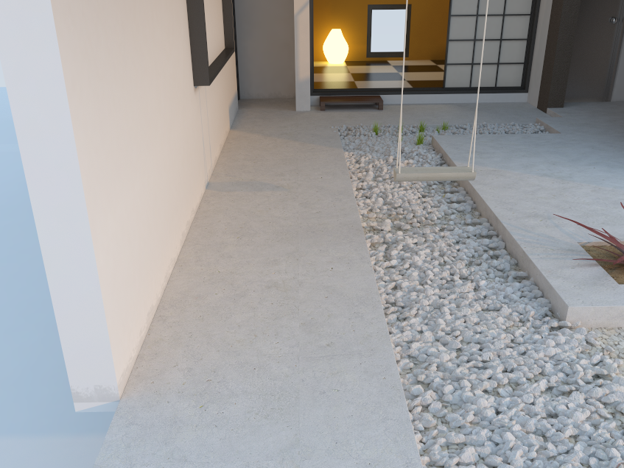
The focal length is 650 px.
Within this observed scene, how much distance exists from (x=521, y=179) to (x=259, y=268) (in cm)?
229

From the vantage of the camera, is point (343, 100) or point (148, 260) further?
point (343, 100)

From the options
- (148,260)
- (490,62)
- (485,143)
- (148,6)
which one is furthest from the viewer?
(490,62)

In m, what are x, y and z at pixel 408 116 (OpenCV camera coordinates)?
(1.04, -1.25, 7.14)

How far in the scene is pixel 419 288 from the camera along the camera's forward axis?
3.32 m

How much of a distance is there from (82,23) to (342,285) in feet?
5.68

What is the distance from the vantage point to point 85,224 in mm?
2153

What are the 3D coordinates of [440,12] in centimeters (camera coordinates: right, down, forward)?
(193, -331, 1014)

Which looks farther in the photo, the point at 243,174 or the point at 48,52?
the point at 243,174

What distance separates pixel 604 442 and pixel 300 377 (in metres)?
1.13

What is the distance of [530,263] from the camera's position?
345 cm

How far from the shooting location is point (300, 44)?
7.21m

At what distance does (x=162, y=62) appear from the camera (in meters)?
3.43

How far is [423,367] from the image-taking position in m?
2.66

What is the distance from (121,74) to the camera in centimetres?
264

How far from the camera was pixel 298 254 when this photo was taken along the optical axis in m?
3.69

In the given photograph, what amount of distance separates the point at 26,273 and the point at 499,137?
420cm

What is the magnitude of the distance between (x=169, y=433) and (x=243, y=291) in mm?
1124

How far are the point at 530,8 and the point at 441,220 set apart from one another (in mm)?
4351

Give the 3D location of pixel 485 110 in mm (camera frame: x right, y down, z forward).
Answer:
(1932, -1376, 7427)

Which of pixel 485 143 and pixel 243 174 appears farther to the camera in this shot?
pixel 485 143

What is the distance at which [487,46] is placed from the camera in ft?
25.3

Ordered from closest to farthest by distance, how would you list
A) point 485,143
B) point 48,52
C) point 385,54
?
point 48,52 < point 485,143 < point 385,54
